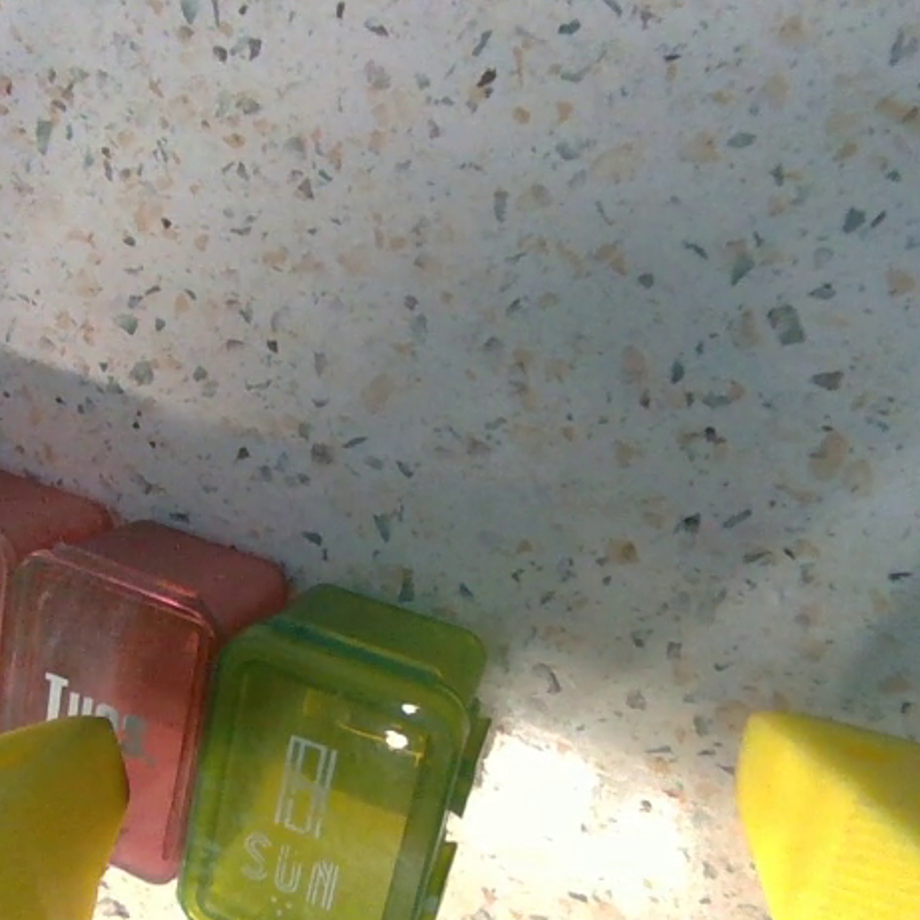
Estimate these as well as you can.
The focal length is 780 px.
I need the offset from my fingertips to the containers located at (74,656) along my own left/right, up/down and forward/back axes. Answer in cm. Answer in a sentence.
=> Measured from the fingertips in the gripper frame, the containers located at (74,656) lies 4.2 cm left, 1.1 cm up and 0.5 cm forward.
